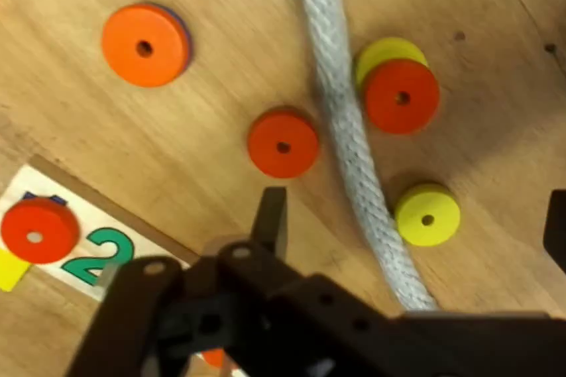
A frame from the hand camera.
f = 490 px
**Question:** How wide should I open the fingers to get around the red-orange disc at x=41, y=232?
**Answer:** ~3.6 cm

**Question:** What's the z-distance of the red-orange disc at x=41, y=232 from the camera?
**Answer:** ~25.2 cm

